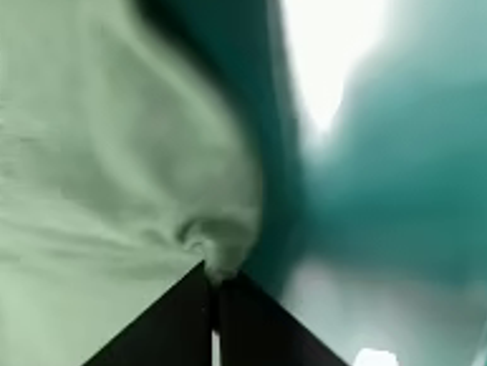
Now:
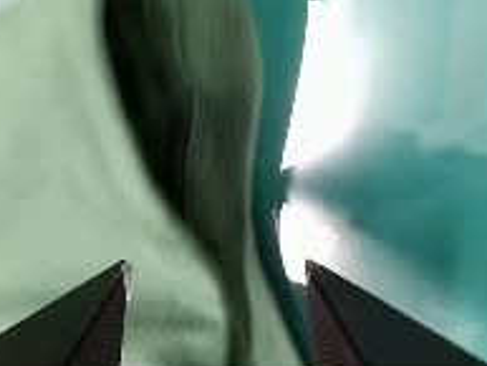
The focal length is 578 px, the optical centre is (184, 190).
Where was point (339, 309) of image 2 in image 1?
on the gripper
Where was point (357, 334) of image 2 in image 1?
on the gripper
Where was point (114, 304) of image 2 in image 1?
on the gripper
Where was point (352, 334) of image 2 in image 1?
on the gripper
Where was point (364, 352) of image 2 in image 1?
on the gripper
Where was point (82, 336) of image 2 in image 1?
on the gripper
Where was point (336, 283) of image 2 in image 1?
on the gripper
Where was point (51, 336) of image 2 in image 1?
on the gripper
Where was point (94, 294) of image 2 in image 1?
on the gripper
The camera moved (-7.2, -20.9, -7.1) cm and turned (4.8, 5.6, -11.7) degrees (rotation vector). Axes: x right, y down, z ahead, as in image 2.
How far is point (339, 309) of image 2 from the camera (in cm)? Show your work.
Match in image 1: it moves with the camera, so can't triangulate
Depth by eye ≈ 14.4 cm
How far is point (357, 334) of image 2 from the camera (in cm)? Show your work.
Match in image 1: it moves with the camera, so can't triangulate
Depth by eye ≈ 13.4 cm
